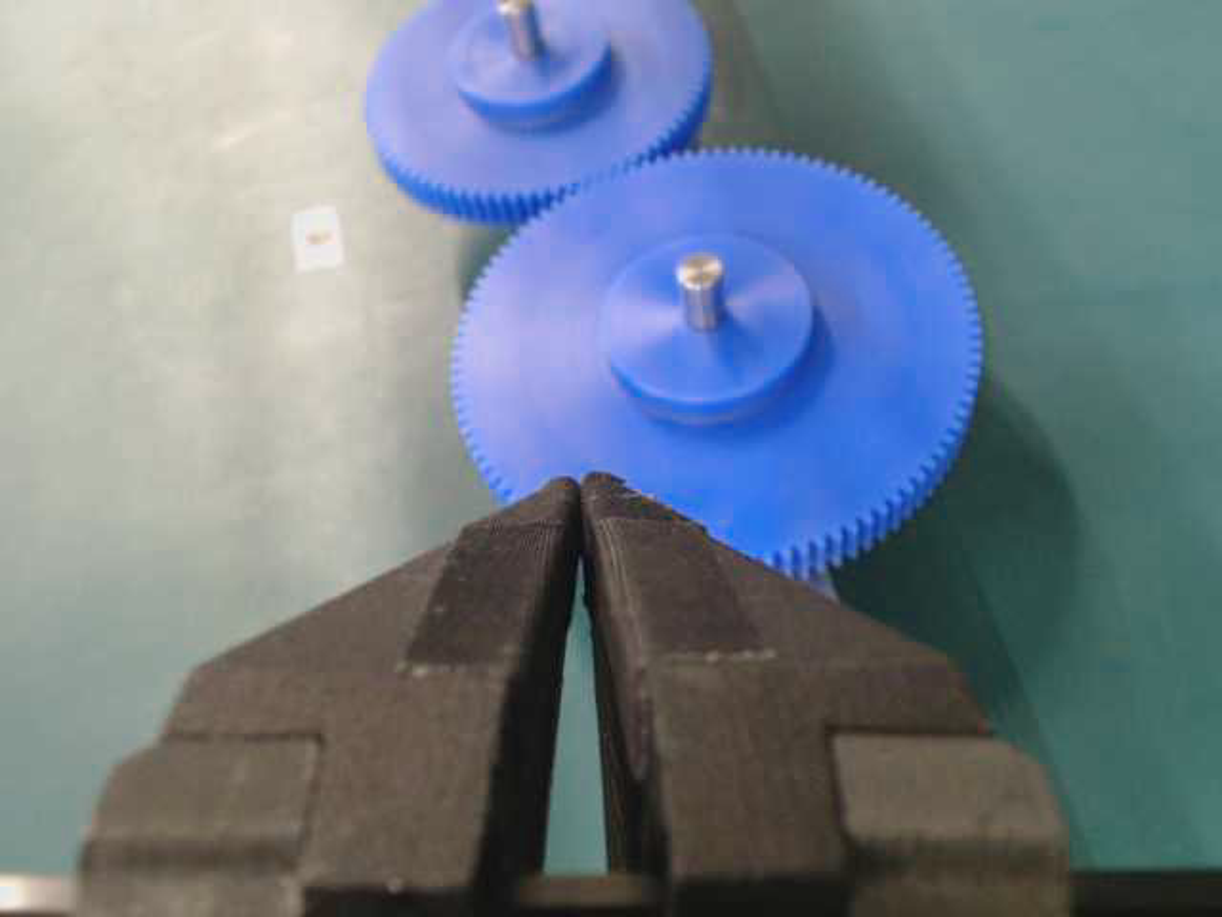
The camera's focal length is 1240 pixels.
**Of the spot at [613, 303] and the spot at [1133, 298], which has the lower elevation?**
The spot at [1133, 298]

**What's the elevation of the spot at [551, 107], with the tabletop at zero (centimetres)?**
5.8 cm

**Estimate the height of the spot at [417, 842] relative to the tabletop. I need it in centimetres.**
27.0 cm

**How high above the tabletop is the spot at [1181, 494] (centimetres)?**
0.0 cm

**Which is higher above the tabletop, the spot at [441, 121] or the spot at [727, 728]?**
The spot at [727, 728]

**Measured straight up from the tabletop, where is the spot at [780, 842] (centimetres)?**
26.6 cm

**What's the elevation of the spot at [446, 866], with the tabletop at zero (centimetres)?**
27.0 cm

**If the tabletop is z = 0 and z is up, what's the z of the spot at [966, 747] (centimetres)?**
26.1 cm

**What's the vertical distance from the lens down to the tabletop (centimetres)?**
32.8 cm

